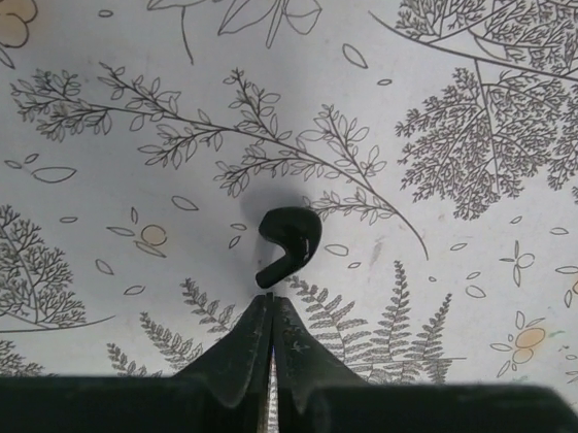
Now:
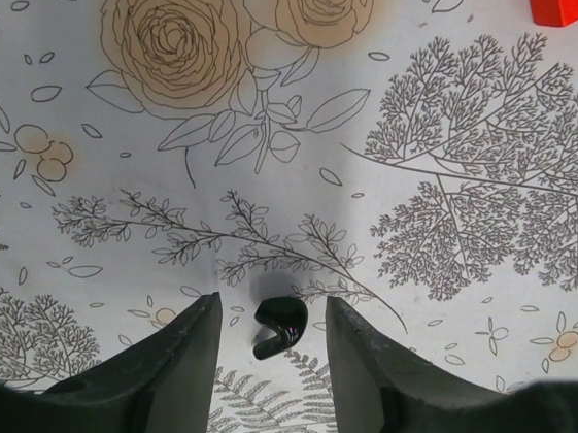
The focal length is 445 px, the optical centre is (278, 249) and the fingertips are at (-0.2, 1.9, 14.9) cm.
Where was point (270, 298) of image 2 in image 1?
[279, 209]
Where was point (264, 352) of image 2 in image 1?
[268, 278]
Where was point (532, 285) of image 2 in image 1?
[564, 202]
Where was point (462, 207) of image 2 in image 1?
[499, 103]
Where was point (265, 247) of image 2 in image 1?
[274, 147]
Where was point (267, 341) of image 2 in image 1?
[272, 265]
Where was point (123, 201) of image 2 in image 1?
[102, 79]
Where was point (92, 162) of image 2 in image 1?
[62, 21]
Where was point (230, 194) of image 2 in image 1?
[235, 74]
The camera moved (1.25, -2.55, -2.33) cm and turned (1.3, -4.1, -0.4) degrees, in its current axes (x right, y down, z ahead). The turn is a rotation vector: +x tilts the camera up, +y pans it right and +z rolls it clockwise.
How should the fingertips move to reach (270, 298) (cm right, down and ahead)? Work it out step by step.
Match in image 1: (279, 209)
Lens distortion: small
Corrected for the turn = (279, 209) rotated by (-1.3, 4.1, 0.4) degrees = (311, 219)
Parallax in y = 219 - 298 = -79 px
Pixels from centre = 219 - 249 = -30 px
Depth = (focal length * move down - pixels from centre * move ahead) / parallax = (445 * (-2.55) - (-30) * (-2.33)) / (-79) = (-1134.75 - 69.9) / (-79) = -1204.65 / (-79) = 15.2 cm
Right of the camera = (x - centre x) * depth / focal length = (270 - 278) * 15.2 / 445 = -0.3 cm
Down from the camera = (y - centre y) * depth / focal length = (298 - 249) * 15.2 / 445 = 1.7 cm
Offset = (right, down, depth) - fingertips = (-0.3, 1.7, 15.2) - (-0.2, 1.9, 14.9) = (-0.1, -0.2, 0.3) cm
Between the fingers? yes
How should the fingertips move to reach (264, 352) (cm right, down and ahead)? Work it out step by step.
Match in image 1: (268, 278)
Lens distortion: small
Corrected for the turn = (268, 278) rotated by (-1.3, 4.1, 0.4) degrees = (300, 288)
Parallax in y = 288 - 352 = -64 px
Pixels from centre = 288 - 249 = 39 px
Depth = (focal length * move down - pixels from centre * move ahead) / parallax = (445 * (-2.55) - 39 * (-2.33)) / (-64) = (-1134.75 - (-90.87)) / (-64) = -1043.88 / (-64) = 16.3 cm
Right of the camera = (x - centre x) * depth / focal length = (264 - 278) * 16.3 / 445 = -0.5 cm
Down from the camera = (y - centre y) * depth / focal length = (352 - 249) * 16.3 / 445 = 3.8 cm
Offset = (right, down, depth) - fingertips = (-0.5, 3.8, 16.3) - (-0.2, 1.9, 14.9) = (-0.3, 1.9, 1.4) cm
Between the fingers? no
